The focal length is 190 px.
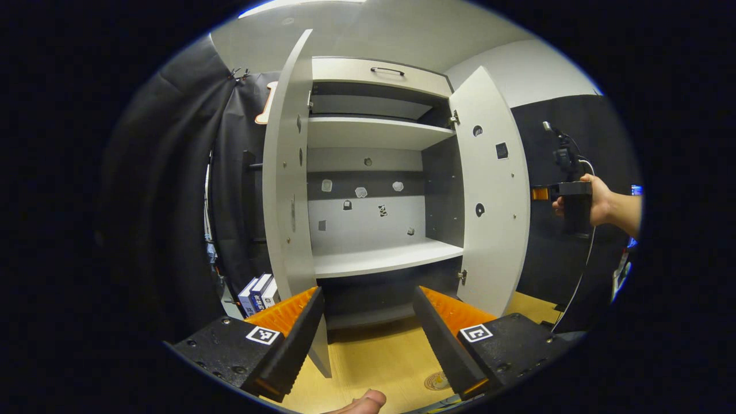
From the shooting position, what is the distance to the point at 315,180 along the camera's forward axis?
2.107 feet

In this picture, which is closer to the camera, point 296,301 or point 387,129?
point 296,301

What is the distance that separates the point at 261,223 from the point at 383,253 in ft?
1.698

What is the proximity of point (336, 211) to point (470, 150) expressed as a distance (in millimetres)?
507

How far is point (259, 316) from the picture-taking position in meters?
0.081

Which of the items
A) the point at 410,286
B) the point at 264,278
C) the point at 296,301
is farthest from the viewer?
the point at 410,286

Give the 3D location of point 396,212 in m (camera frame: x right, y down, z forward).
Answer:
(0.119, 0.011, 0.724)

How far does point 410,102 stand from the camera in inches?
21.44

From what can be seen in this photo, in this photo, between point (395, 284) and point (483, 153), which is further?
point (395, 284)

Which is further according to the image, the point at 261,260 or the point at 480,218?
the point at 261,260

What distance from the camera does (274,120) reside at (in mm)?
152

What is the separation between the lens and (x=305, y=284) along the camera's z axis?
252 millimetres

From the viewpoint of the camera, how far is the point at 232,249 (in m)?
0.611

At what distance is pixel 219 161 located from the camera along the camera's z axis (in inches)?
22.63

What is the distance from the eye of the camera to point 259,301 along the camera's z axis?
398mm

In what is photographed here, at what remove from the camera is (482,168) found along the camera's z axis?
0.410m

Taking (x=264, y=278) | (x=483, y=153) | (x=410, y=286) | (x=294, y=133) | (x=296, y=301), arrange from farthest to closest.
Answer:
(x=410, y=286), (x=264, y=278), (x=483, y=153), (x=294, y=133), (x=296, y=301)

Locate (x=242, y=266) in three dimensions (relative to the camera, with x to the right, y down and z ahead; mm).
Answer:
(-538, 279, 633)

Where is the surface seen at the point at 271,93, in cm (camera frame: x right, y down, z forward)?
(-44.2, -61.7, 60.5)

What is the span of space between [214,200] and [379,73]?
2.684ft

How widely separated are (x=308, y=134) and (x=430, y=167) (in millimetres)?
475

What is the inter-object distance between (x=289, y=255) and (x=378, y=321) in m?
0.419

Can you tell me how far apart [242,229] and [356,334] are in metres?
0.651
